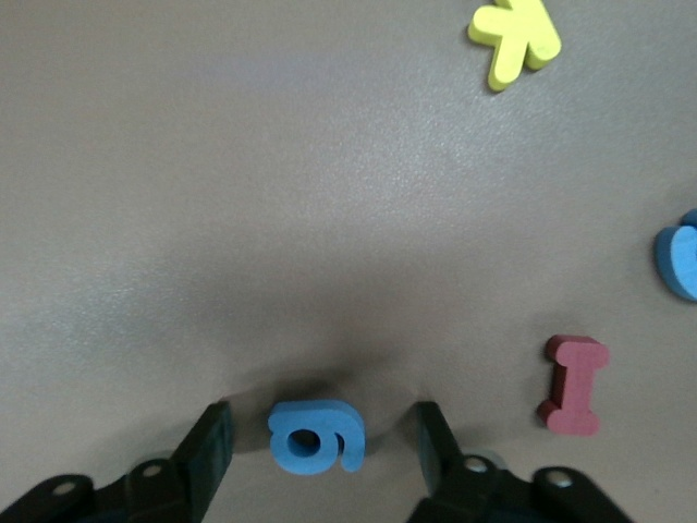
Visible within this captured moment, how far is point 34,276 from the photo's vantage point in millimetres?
151

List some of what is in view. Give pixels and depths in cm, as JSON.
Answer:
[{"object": "blue letter", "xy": [316, 436], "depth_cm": 15.0}]

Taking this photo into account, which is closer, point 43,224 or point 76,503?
point 76,503

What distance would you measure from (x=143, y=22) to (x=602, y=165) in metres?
0.16

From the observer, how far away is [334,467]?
153mm

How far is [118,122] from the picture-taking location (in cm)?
14.4

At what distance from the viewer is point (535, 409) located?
0.484 feet

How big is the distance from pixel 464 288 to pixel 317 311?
0.05 m

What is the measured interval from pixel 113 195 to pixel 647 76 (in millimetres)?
183

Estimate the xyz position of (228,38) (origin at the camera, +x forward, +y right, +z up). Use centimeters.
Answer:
(13.9, -4.1, 7.5)

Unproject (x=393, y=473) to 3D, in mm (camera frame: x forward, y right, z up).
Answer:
(153, 16, -76)

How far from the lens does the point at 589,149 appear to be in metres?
0.14

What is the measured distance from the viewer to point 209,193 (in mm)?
145

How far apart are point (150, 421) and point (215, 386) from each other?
2.8 centimetres

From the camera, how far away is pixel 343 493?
0.506 feet

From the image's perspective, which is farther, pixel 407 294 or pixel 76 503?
pixel 407 294

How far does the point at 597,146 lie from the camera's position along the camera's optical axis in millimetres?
138
